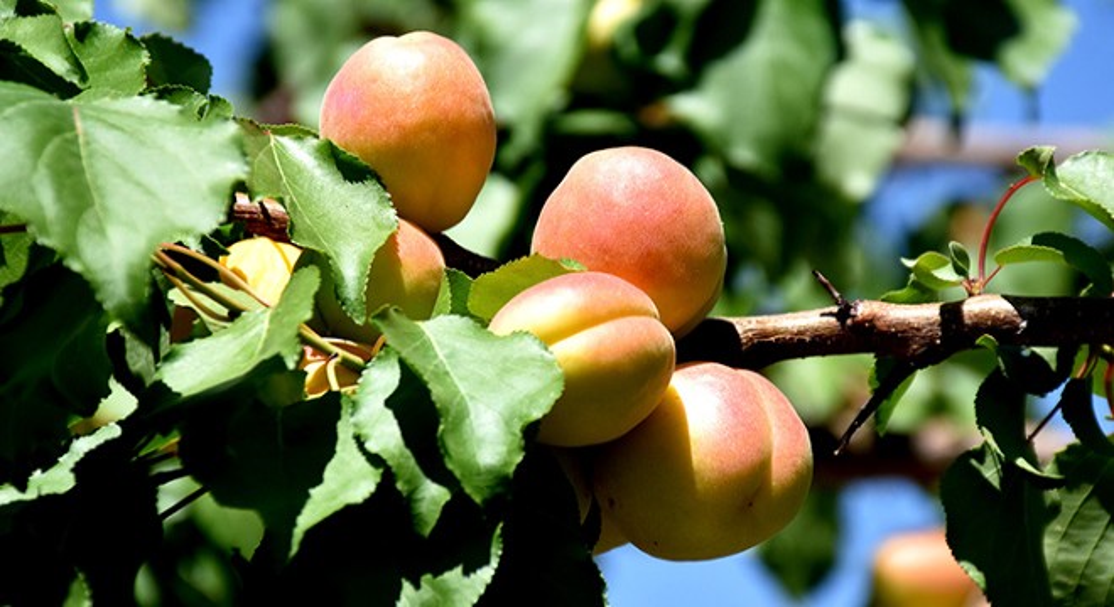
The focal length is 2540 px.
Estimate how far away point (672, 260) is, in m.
0.572
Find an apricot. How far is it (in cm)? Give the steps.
Position in the image: (708, 466)
Edge pixels: (613, 520), (795, 415)
Size in pixels = √((795 − 613)² + (520 − 415)²) = 210 px
Real size ≈ 4.6 cm
Distance = focal length × real size ÷ size in pixels = 2540 × 4.6 ÷ 210 = 55.6 cm
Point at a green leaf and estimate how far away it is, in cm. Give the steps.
Position in the image: (324, 204)
Edge pixels: (269, 127), (367, 316)
Size in pixels = √((367 − 269)² + (316 − 127)²) = 213 px
Real size ≈ 4.6 cm
Distance = focal length × real size ÷ size in pixels = 2540 × 4.6 ÷ 213 = 54.9 cm
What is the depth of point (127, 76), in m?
0.553
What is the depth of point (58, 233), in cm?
47.4
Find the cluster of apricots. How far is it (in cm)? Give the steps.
Position in the image: (589, 316)
Edge pixels: (351, 58), (777, 528)
Size in pixels = √((777 − 351)² + (528 − 58)²) = 634 px
Real size ≈ 14.2 cm
Distance = focal length × real size ÷ size in pixels = 2540 × 14.2 ÷ 634 = 56.9 cm
